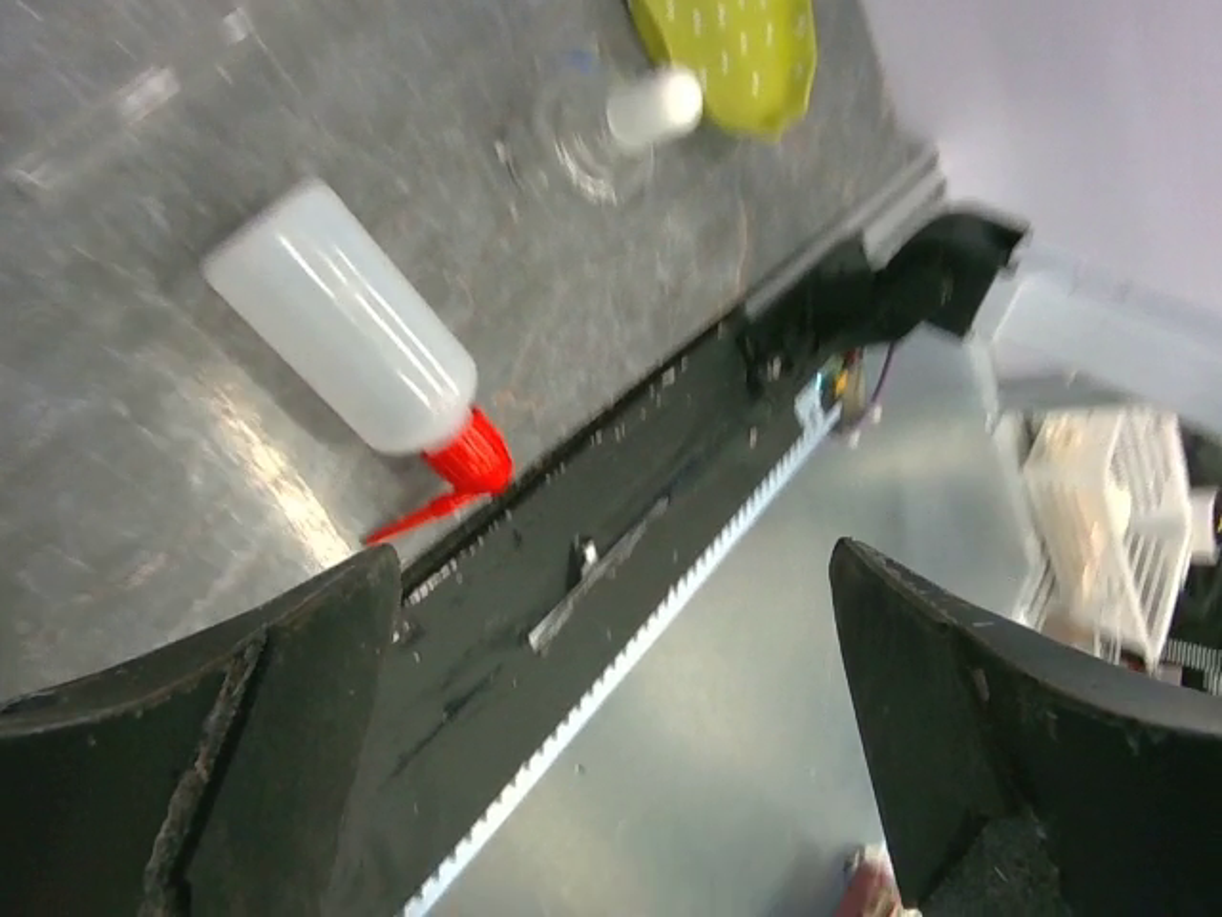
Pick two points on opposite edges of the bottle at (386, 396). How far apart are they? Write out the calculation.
Actual size ≈ 14.4 cm
Edges: (271, 209), (455, 507)
Apparent size = √((455 - 271)² + (507 - 209)²) = 350 px
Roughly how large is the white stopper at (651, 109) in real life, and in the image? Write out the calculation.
Actual size ≈ 4.5 cm
Edges: (610, 125), (701, 91)
Apparent size = √((701 - 610)² + (125 - 91)²) = 97 px
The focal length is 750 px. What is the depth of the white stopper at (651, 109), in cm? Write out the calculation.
Depth = focal length × actual size / apparent size = 750 × 4.5 / 97 = 34.8 cm
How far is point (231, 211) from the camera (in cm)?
30.5
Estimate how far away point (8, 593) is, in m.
0.254
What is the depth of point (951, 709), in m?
0.095
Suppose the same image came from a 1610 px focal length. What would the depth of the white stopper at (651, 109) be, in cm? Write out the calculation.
Depth = focal length × actual size / apparent size = 1610 × 4.5 / 97 = 74.7 cm
